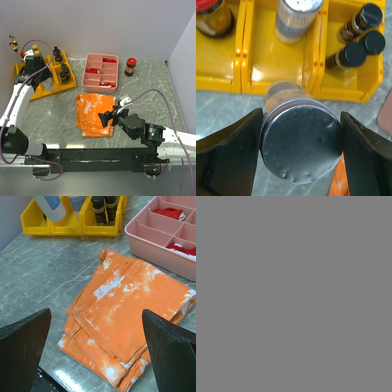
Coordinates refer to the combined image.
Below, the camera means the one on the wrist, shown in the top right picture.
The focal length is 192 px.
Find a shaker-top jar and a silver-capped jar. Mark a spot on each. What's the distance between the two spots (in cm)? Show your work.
Shaker-top jar: at (300, 2), depth ≈ 23.7 cm
Silver-capped jar: at (300, 141), depth ≈ 12.5 cm
Difference in the image plane ≈ 14.3 cm
Depth difference = 23.7 - 12.5 = 11.2 cm
Straight-line distance = √(difference in the image plane² + depth difference²) = √(14.3² + 11.2²) = 18.2 cm
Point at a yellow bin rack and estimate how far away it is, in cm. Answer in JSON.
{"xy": [204, 82], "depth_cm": 30.6}
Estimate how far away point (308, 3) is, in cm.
23.9
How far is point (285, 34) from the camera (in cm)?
32.8
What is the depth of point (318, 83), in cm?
33.0
